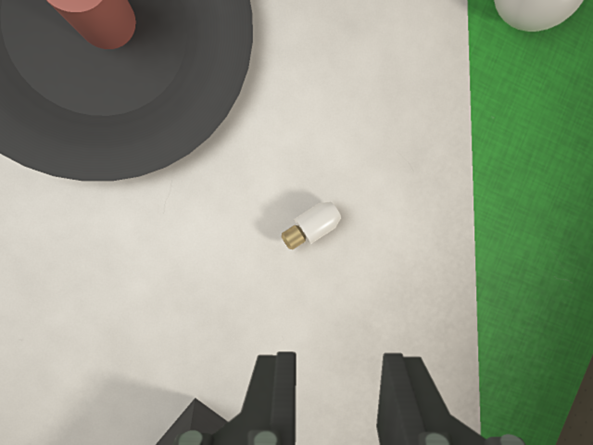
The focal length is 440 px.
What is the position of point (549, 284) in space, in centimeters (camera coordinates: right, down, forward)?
(19.6, 4.7, 33.8)

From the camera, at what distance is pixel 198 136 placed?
0.898 feet

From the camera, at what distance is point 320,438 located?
1.048 feet

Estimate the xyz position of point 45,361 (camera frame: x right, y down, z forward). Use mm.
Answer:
(-162, 90, 286)

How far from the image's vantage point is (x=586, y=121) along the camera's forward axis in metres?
0.331

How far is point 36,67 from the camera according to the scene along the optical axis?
267 mm

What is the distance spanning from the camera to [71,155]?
266 millimetres

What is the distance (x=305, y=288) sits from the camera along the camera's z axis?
30.8 centimetres

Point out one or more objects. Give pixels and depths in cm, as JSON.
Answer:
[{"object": "plate", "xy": [83, 85], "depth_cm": 27.1}, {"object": "plug", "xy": [311, 225], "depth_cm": 28.4}]

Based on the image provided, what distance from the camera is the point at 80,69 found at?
270mm

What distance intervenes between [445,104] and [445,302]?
0.144 meters

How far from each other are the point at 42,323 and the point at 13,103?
13.7 cm

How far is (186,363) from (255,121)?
0.170 meters

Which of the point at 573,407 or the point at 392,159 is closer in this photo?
the point at 392,159

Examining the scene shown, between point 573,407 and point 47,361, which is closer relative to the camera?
point 47,361

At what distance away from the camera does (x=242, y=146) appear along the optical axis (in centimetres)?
29.3

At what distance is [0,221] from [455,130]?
1.008 ft
